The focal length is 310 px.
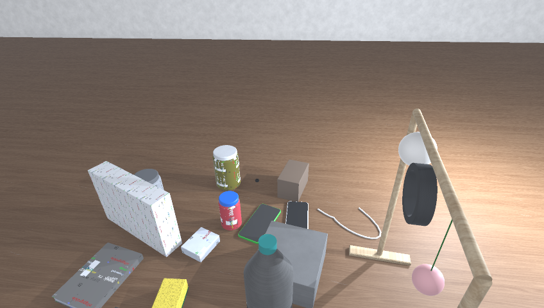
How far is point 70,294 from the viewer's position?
29.10 inches

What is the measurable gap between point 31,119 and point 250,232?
145.9cm

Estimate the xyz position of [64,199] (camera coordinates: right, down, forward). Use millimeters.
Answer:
(-722, 160, 1064)

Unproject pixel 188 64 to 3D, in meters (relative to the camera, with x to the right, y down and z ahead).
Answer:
(-0.658, -0.708, 2.419)

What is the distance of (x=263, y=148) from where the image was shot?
4.372 feet

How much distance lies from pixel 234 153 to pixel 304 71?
1.38 metres

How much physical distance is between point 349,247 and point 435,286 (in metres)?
0.45

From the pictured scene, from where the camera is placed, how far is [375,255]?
83.2cm

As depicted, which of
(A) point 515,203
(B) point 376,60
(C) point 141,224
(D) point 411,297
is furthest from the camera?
(B) point 376,60

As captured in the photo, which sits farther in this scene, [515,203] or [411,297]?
[515,203]

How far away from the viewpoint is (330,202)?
1033 millimetres

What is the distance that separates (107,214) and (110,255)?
17.5cm

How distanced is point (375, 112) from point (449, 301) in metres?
1.07

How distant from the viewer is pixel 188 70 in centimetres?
229.3

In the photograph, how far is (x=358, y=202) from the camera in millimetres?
1031

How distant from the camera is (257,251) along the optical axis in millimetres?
514

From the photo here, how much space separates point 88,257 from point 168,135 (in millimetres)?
698

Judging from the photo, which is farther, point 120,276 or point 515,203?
point 515,203

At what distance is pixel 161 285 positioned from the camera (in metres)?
0.74

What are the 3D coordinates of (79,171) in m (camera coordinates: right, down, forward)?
(-0.758, 0.070, 1.206)

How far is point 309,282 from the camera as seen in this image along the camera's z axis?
2.255 feet

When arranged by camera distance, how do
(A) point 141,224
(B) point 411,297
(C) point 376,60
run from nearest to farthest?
(B) point 411,297
(A) point 141,224
(C) point 376,60
